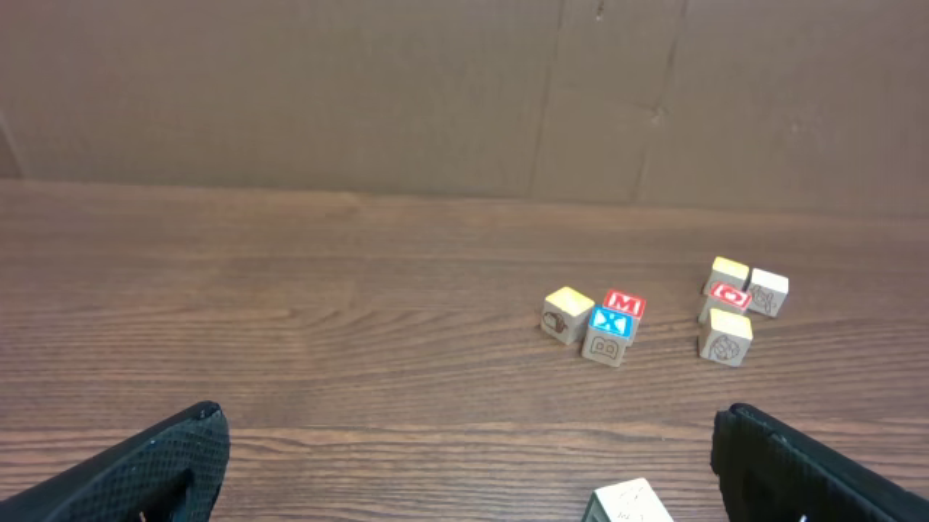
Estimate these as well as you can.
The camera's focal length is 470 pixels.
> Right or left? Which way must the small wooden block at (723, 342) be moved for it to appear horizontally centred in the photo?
Left.
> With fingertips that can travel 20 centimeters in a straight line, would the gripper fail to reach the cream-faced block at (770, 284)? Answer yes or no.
Yes.
